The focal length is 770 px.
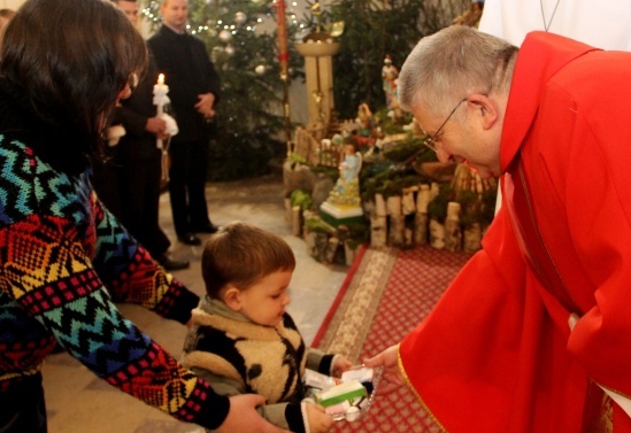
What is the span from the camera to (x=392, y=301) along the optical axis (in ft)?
15.1

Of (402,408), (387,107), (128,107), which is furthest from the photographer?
(387,107)

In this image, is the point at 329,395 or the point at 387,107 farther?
the point at 387,107

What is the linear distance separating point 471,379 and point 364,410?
38 cm

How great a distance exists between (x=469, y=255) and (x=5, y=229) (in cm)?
437

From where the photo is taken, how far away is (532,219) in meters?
1.67

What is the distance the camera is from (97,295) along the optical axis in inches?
55.5

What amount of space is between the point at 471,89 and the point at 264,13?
7.16m

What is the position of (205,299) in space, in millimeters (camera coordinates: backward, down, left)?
(-1923, 209, 279)

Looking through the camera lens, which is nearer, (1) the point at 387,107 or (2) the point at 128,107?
(2) the point at 128,107

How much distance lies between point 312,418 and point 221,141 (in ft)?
23.4

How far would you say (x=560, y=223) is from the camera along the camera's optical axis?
5.14 feet

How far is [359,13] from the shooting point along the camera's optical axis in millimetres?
8407

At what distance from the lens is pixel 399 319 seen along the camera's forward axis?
432 centimetres

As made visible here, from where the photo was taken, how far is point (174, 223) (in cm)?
619

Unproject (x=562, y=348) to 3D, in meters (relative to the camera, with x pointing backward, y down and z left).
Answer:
(-1.98, 0.34, -0.63)

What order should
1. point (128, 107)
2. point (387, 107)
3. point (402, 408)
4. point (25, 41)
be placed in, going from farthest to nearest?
point (387, 107), point (128, 107), point (402, 408), point (25, 41)

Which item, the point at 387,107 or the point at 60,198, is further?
the point at 387,107

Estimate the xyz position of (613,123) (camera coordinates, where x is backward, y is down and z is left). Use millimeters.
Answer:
(-1403, -167, -533)

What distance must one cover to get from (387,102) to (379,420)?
4778 mm

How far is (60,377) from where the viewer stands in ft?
12.5

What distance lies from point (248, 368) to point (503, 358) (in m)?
0.71

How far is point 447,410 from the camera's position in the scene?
2.12 meters
